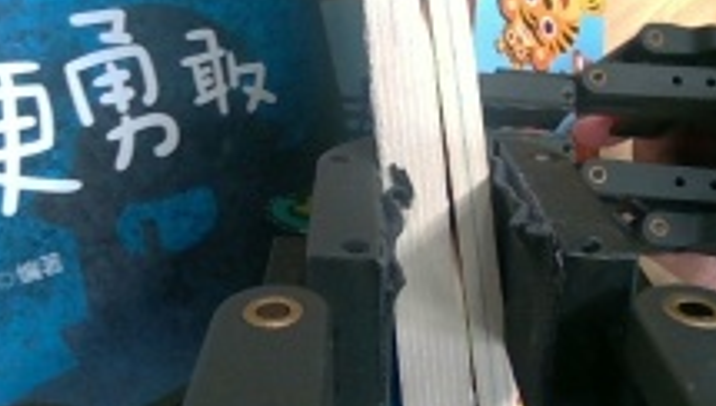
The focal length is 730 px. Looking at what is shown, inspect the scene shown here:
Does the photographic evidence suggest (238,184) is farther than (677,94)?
No

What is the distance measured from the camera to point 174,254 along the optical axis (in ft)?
0.549

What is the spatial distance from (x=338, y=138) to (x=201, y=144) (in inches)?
1.59

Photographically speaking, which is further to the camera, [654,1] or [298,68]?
[654,1]

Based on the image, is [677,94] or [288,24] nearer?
[288,24]

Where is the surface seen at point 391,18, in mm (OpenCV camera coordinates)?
(5, -26, 100)

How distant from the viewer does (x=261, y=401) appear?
62mm

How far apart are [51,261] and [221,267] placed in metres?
0.039

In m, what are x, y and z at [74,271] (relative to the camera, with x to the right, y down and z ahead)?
(-0.060, 0.014, 0.153)

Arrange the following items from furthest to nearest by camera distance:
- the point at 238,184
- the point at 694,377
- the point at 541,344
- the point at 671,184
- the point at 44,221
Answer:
the point at 671,184
the point at 238,184
the point at 44,221
the point at 541,344
the point at 694,377

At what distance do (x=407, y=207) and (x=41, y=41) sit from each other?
94 mm

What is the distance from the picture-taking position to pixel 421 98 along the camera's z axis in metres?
0.100

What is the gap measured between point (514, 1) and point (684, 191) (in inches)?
3.58

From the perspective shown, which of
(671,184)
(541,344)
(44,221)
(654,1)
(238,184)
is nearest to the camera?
(541,344)

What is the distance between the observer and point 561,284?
80 millimetres

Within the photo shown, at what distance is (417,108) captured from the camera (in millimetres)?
99

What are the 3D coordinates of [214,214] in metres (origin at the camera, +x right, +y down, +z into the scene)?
(-0.034, 0.003, 0.174)

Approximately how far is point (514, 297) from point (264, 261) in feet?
0.321

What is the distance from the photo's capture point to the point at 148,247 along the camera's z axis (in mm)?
163

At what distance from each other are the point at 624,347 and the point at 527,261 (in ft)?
0.058

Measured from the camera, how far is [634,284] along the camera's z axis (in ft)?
0.264

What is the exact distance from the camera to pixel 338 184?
0.098 metres

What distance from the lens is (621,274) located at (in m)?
0.080
